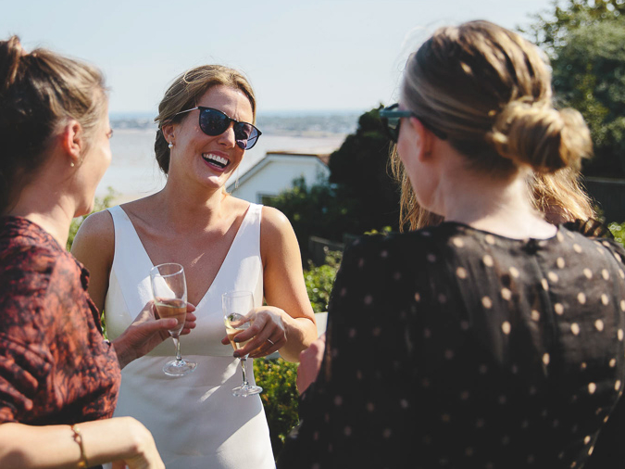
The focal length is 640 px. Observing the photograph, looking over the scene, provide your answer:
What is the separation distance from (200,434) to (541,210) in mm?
1708

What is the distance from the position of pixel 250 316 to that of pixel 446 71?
4.35 feet

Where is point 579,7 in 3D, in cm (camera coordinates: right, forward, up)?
(1395, 3472, 1190)

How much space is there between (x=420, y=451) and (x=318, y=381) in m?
0.29

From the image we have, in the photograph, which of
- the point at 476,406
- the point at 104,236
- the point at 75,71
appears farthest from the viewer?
the point at 104,236

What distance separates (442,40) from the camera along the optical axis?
1611 mm

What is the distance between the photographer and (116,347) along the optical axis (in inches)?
93.7

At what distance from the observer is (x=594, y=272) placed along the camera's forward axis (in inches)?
64.0

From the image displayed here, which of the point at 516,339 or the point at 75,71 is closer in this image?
the point at 516,339

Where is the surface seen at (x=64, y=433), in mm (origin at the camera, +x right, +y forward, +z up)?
(-611, 1541, -490)

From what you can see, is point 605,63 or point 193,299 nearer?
point 193,299

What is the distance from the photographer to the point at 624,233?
10595 millimetres

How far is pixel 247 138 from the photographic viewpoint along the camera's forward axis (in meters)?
3.20

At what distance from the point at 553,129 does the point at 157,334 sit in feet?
5.33

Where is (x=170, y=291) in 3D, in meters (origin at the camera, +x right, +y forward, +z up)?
(-0.54, 2.41, -0.22)

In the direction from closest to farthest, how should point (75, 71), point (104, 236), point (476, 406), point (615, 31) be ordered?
point (476, 406)
point (75, 71)
point (104, 236)
point (615, 31)

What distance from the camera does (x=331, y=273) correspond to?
27.1ft

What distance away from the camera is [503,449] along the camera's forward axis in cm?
151

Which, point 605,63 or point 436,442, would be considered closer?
point 436,442

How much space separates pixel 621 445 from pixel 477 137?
937 millimetres

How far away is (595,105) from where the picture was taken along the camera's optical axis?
27101mm

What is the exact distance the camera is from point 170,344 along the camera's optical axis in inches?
114

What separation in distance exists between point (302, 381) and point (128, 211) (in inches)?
66.2
